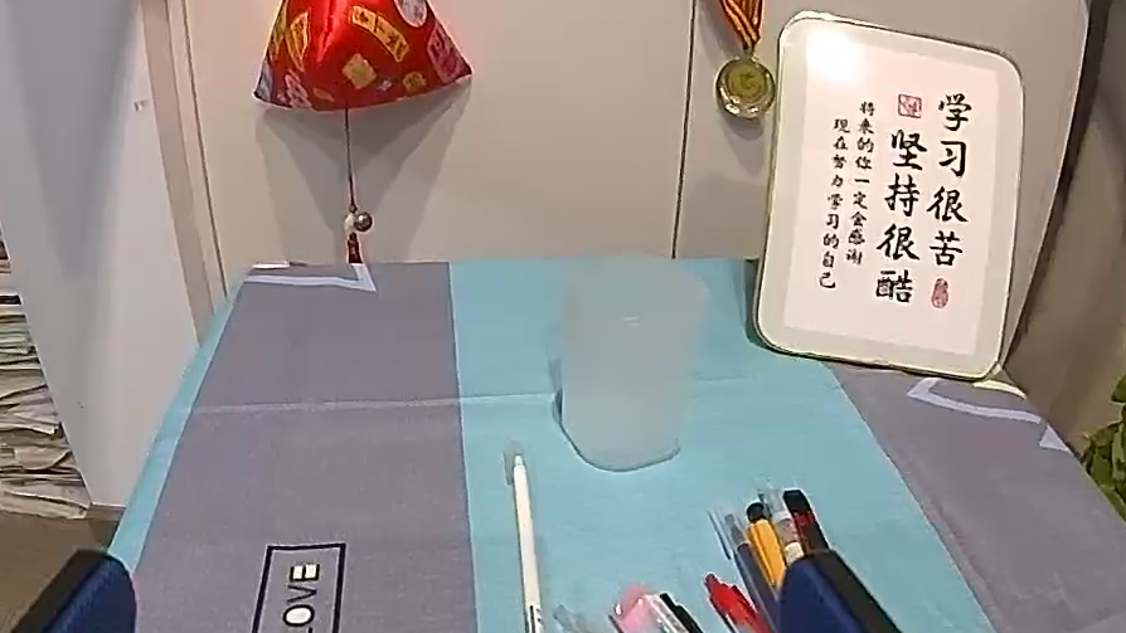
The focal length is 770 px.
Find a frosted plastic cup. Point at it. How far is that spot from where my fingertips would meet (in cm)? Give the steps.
Where the fingertips would meet: pixel (465, 537), depth ≈ 13.1 cm
Frosted plastic cup: pixel (630, 363), depth ≈ 38.0 cm
Forward = object depth − fingertip depth = 38.0 − 13.1 = 24.9 cm
Right of the fingertips ≈ 8.2 cm
Down from the fingertips ≈ -2.2 cm
Distance = √(forward² + right² + down²) = √(24.9² + 8.2² + (-2.2)²) = 26.3 cm
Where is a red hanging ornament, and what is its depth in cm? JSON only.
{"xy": [357, 27], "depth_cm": 59.5}
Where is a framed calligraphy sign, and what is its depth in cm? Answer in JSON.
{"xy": [892, 196], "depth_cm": 47.4}
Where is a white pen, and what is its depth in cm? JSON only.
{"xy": [527, 568], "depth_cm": 35.3}
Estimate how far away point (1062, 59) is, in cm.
69.6
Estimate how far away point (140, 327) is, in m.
0.84
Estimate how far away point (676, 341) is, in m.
0.38
